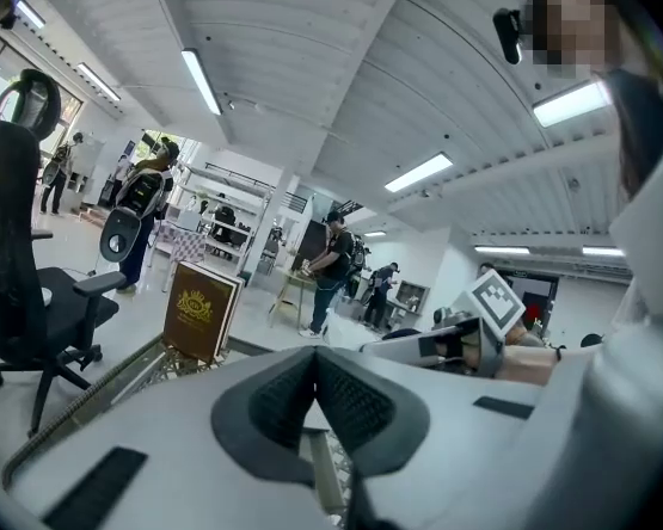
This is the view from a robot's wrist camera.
closer to viewer point (223, 232) vs point (427, 178):
point (427, 178)
point (427, 178) to point (376, 230) dist (feet):
9
camera depth of point (152, 275) (feet):
6
more distant of point (449, 264) / point (376, 230):
point (376, 230)
depth reading for point (381, 333) (feet):
12
point (449, 264) → point (274, 252) length (feet):
13
est. distance point (381, 333) to point (152, 275) (feet):
14
